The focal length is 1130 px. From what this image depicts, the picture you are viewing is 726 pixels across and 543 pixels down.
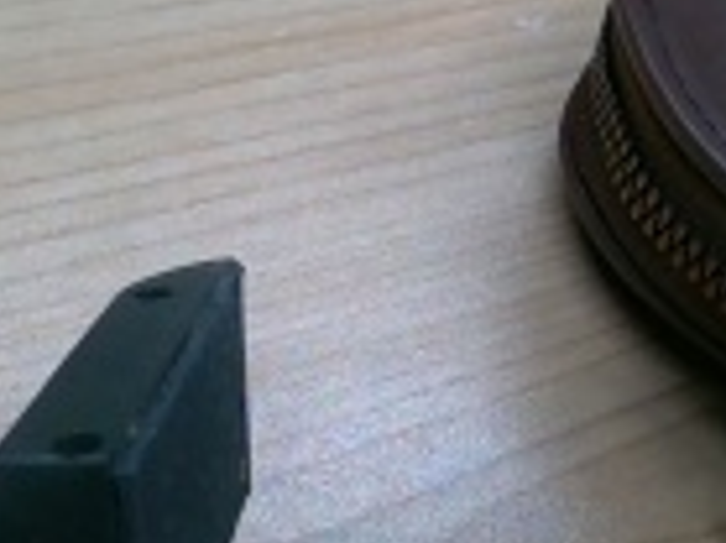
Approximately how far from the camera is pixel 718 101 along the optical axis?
0.389 ft

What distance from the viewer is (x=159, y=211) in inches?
5.60

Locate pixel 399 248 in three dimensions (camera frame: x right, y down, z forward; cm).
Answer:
(0.5, -0.3, 14.4)

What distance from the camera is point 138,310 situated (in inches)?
3.51

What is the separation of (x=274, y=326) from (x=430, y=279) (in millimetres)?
21

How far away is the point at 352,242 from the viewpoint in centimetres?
14.3

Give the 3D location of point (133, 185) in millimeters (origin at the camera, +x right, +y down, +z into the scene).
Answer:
(-29, -11, 144)

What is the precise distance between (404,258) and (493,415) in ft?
0.078

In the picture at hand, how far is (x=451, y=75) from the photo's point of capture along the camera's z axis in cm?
16.3

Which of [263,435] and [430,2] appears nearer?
[263,435]

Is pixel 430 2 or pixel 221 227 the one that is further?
pixel 430 2

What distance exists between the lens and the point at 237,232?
14.2cm

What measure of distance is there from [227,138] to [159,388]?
77mm

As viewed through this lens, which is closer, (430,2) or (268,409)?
(268,409)

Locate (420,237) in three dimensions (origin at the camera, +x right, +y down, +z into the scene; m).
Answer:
(0.008, -0.004, 0.145)

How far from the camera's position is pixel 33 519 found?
2.76 inches

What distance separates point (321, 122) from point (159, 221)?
0.027 meters

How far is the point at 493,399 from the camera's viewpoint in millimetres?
132

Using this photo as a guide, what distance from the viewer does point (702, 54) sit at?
4.84 inches

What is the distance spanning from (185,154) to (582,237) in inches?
2.08

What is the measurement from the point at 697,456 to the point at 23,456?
0.086 m
